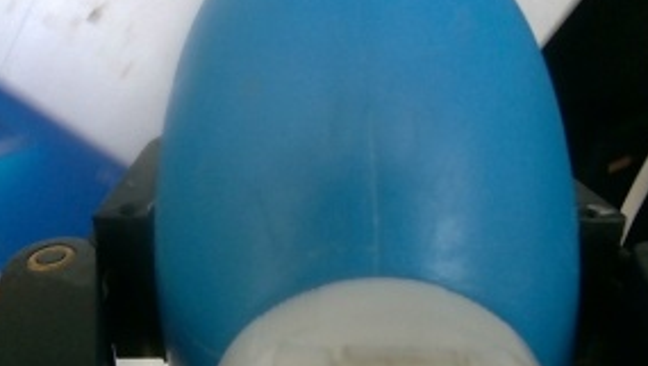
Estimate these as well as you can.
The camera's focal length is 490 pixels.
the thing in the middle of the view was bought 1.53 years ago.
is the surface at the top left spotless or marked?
marked with faint smudges
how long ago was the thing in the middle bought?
it was bought 1.53 years ago.
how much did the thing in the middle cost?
i can't tell its price from the photo.
What's the depth of the surface at (x=139, y=233) in this frame?
76 millimeters
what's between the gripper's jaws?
a smooth, rounded blue object with a whitish part at one end.
I need to know which of the surface at (x=17, y=35) and the surface at (x=444, y=53) is farther from the camera.
the surface at (x=17, y=35)
the depth at the surface at (x=235, y=310)?
64 millimeters
